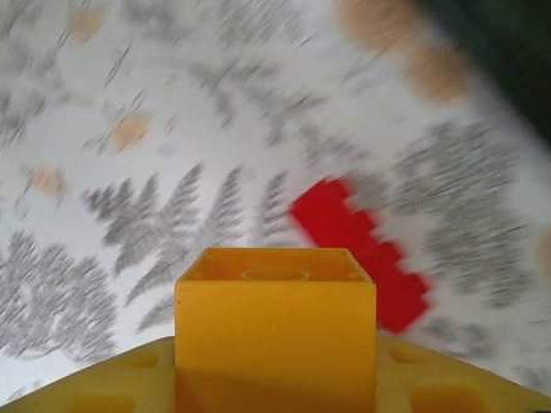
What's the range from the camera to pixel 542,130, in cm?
19.3 cm.
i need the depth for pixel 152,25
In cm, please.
22.7 cm.
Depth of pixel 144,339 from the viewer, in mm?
210 mm.
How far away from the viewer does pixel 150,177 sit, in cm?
21.8 cm.
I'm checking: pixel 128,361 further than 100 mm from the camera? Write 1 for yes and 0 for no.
0
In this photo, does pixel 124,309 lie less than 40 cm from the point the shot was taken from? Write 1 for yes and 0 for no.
1
